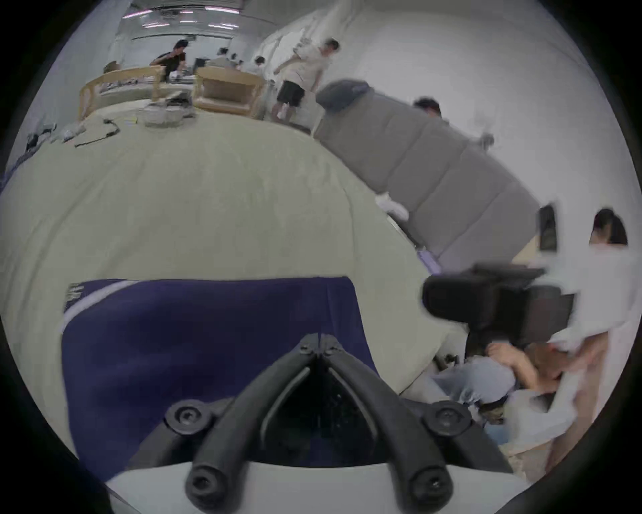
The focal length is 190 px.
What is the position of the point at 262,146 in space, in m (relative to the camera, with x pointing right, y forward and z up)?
(-0.187, 0.526, 0.358)

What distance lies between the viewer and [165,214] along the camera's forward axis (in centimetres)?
21.2

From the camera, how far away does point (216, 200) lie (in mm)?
278

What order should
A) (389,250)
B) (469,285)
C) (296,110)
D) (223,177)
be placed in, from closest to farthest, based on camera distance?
(469,285) → (223,177) → (389,250) → (296,110)

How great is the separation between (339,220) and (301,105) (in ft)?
12.367

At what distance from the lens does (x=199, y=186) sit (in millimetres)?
279

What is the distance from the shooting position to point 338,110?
769 millimetres

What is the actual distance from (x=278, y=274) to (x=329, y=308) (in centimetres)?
8.2

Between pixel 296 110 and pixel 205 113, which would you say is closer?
pixel 205 113

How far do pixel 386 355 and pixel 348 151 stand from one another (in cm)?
82.6

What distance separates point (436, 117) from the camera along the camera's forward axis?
17.93 inches

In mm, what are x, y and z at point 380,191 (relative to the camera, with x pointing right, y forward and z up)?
(227, 681, 254)

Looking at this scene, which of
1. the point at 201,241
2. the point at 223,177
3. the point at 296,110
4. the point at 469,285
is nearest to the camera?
the point at 469,285

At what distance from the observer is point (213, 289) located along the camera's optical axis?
0.600ft

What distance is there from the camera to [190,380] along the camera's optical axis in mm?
127

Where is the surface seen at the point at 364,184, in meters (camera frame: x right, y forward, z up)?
(0.172, 0.706, 0.290)

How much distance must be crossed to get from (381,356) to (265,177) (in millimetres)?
413

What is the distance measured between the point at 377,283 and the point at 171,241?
335mm

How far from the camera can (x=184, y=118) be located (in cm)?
42.8

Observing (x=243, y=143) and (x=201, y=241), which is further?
(x=243, y=143)

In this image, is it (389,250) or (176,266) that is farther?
(389,250)

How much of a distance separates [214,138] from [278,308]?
540 millimetres

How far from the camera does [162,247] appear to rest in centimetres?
18.4
